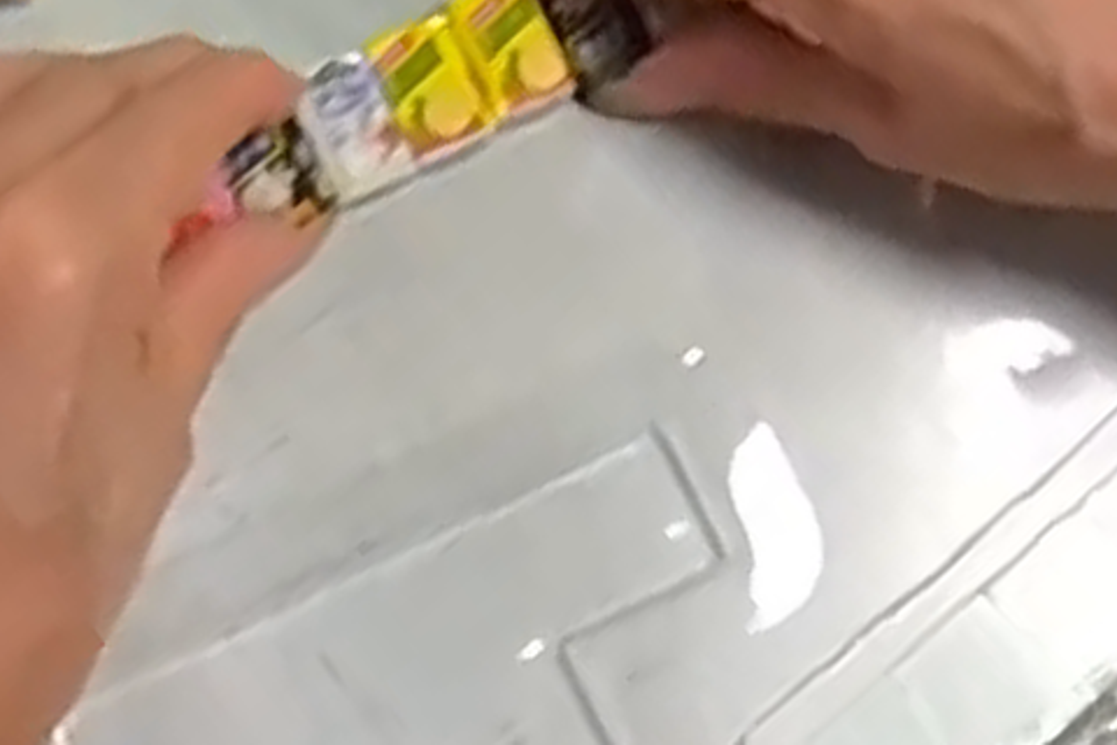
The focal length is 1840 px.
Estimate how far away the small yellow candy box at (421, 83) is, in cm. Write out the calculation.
Edge pixels: (405, 26), (454, 142)
Real size ≈ 2.3 cm
Apparent size = √((454 − 405)² + (142 − 26)²) = 126 px
Depth = focal length × real size / apparent size = 1840 × 2.3 / 126 = 33.6 cm
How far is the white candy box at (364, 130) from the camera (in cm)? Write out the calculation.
Edge pixels: (319, 63), (374, 199)
Real size ≈ 2.7 cm
Apparent size = √((374 − 319)² + (199 − 63)²) = 147 px
Depth = focal length × real size / apparent size = 1840 × 2.7 / 147 = 33.8 cm
